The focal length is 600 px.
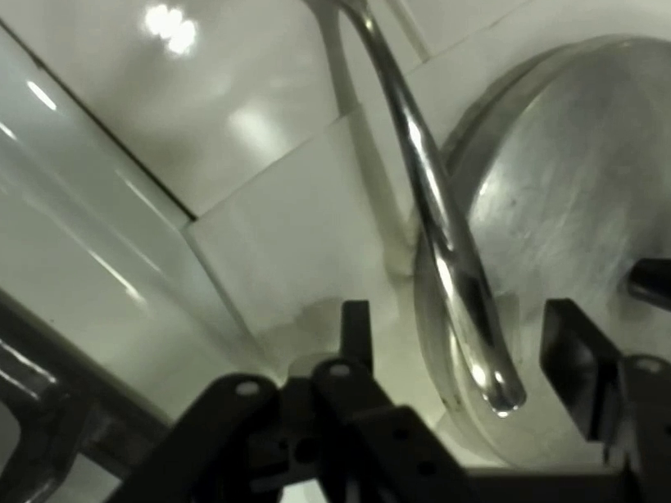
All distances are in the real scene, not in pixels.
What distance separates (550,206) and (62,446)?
0.15 m

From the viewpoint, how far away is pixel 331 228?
17.5cm

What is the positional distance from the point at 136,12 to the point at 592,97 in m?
0.13

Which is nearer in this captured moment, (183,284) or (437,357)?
(183,284)

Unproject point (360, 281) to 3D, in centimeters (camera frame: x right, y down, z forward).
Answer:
(0.8, 0.9, 18.4)

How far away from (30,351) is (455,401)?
4.79 inches

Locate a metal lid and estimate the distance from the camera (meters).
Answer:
(612, 160), 0.188 meters

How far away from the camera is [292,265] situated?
17.3cm

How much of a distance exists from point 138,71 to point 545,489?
12.2 cm

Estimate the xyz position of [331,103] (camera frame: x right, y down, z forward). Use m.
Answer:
(-0.001, -0.041, 0.166)

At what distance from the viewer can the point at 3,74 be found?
131 millimetres

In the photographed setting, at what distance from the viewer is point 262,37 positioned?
0.15 metres

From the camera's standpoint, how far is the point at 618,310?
0.660 feet

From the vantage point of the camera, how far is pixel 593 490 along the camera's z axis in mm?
91

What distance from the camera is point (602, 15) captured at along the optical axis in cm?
20.3

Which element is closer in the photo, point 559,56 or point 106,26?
point 106,26

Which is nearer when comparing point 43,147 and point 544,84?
point 43,147

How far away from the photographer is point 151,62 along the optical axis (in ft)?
0.47
